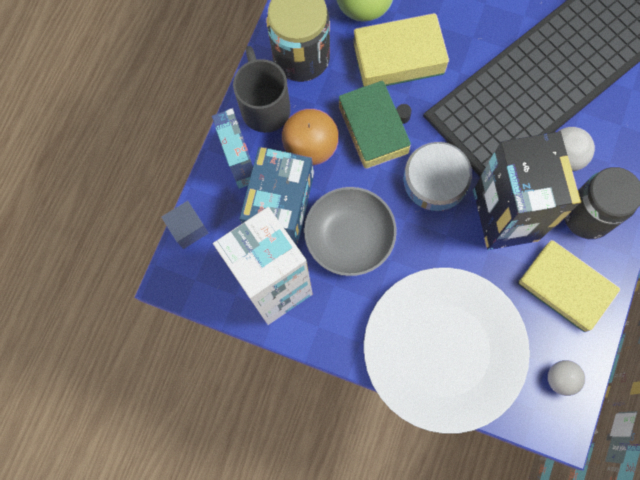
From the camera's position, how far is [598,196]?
848 mm

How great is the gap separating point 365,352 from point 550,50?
1.575 ft

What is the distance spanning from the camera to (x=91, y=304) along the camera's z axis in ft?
5.671

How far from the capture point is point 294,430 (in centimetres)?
164.6

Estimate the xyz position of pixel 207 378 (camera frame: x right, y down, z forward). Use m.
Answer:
(-0.257, 0.317, 1.679)

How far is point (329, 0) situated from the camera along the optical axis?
40.88 inches

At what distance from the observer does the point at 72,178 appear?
180.8 centimetres

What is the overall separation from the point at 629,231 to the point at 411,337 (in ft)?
1.034

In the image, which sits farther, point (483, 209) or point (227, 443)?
point (227, 443)

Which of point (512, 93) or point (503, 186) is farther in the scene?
point (512, 93)

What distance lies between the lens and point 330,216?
953 mm

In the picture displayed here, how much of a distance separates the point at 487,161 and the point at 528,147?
0.159 meters

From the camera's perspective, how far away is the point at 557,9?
3.315ft

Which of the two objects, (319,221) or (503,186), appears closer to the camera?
(503,186)

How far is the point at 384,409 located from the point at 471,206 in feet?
2.678

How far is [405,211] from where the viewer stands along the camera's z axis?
0.958 m

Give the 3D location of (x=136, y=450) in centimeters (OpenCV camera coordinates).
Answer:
(-41.1, 47.2, 164.3)

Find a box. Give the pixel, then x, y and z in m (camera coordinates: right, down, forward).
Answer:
(525,190), at (0.219, -0.053, 0.783)
